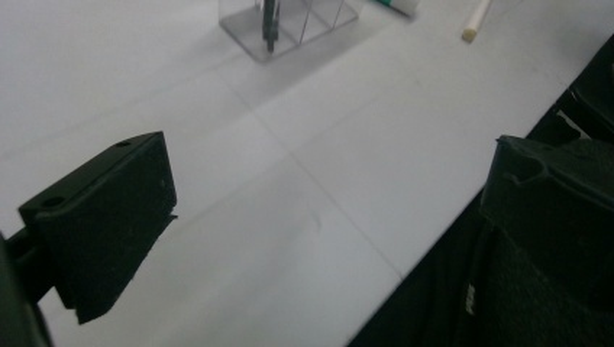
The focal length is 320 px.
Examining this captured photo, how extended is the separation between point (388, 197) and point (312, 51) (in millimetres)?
141

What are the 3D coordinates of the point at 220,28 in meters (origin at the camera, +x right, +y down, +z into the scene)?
(-0.071, -0.119, 0.256)

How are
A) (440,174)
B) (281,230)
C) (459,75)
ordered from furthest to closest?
(459,75) → (440,174) → (281,230)

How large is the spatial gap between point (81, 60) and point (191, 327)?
0.628ft

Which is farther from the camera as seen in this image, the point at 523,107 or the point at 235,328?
the point at 523,107

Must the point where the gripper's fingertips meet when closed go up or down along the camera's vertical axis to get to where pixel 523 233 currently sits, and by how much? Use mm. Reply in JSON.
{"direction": "down", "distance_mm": 19}

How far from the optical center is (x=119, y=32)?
0.23 meters

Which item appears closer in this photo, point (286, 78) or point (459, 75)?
point (286, 78)

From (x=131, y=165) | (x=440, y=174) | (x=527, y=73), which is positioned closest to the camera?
(x=131, y=165)

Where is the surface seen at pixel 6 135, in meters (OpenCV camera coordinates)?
(-0.173, -0.022, 0.180)

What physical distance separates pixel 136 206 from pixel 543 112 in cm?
36.3

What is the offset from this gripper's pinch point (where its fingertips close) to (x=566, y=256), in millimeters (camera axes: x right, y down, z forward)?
(49, 22, -44)

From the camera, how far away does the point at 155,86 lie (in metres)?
0.22

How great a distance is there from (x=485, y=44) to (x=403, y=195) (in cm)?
22.5

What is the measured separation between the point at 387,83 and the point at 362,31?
0.06m

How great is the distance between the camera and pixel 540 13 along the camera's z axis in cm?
39.1

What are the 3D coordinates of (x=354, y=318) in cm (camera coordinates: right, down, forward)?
(2.7, 8.2, 17.7)

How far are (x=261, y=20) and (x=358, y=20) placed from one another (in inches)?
3.80

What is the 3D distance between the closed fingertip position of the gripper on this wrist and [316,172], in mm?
107

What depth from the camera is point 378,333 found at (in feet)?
0.77

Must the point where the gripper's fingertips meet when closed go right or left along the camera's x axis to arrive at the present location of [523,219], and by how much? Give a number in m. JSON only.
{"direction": "right", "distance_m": 0.046}

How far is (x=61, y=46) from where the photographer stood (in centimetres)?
21.4

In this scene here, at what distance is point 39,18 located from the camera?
0.725ft

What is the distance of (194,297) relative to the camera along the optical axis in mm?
164

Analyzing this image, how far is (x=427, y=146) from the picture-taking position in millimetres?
249

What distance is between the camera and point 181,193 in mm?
187

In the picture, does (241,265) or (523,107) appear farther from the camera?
(523,107)
